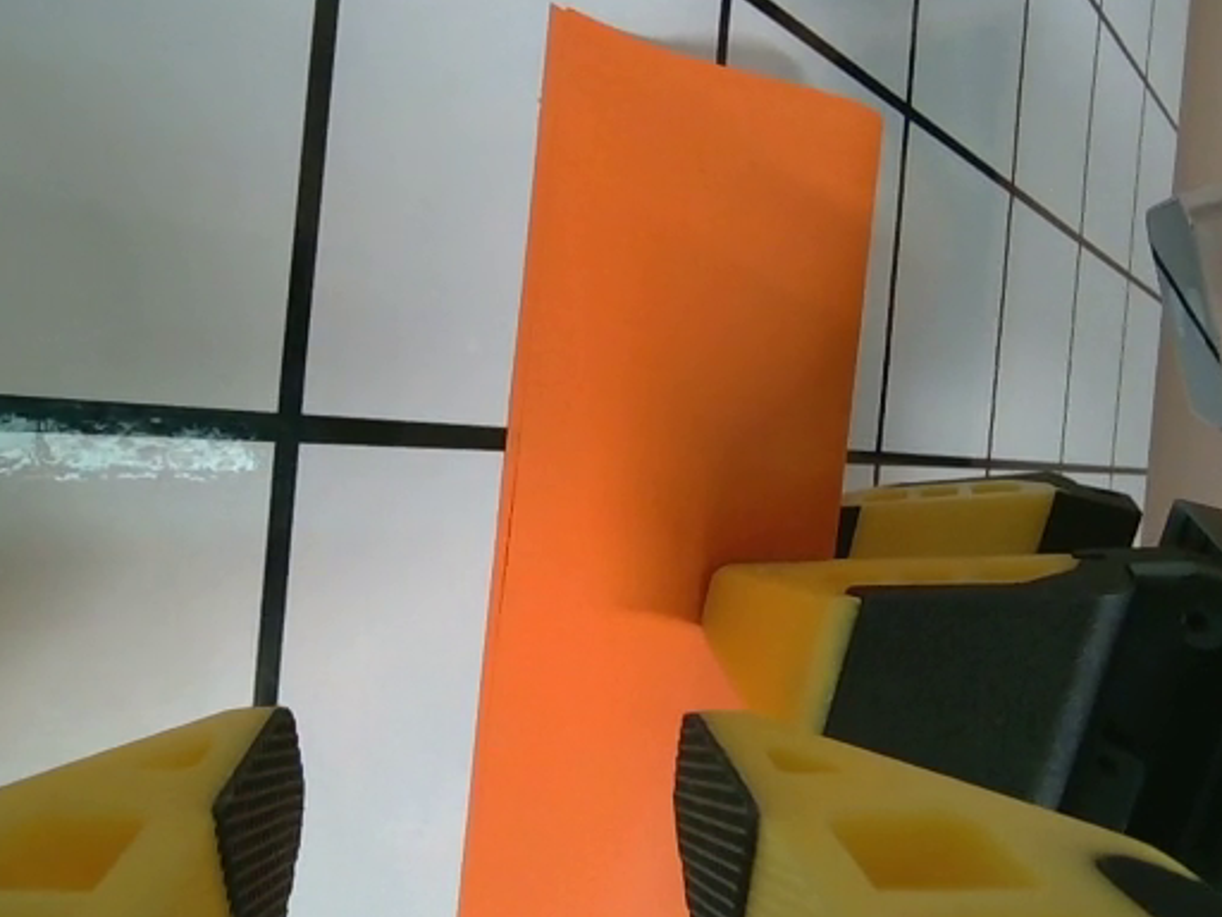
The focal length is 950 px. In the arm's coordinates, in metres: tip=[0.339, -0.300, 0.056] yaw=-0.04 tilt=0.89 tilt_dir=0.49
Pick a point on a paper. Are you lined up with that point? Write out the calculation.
Paper: pixel (683, 380)
Going straight down, the gripper lands at: (234, 651)
Gap right in the image ≈ 0.095 m
Gap up in the image ≈ 0.034 m
Image right, in the arm's axes = (cos(yaw), sin(yaw)) = (cos(-0.04), sin(-0.04)) = (0.999, -0.040)
Image up, in the arm's axes = (-sin(yaw), cos(yaw)) = (0.040, 0.999)
Move = gap right · image right + gap up · image up = 0.095 · (0.999, -0.040) + 0.034 · (0.040, 0.999) = (0.096, 0.030) m
New position = tip + move = (0.339, -0.300) + (0.096, 0.030) = (0.435, -0.270) m
Distance to move = √(0.096² + 0.030²) = 0.101 m
Lined up (within 0.02 m)? 0.101 ≥ 0.02, so no
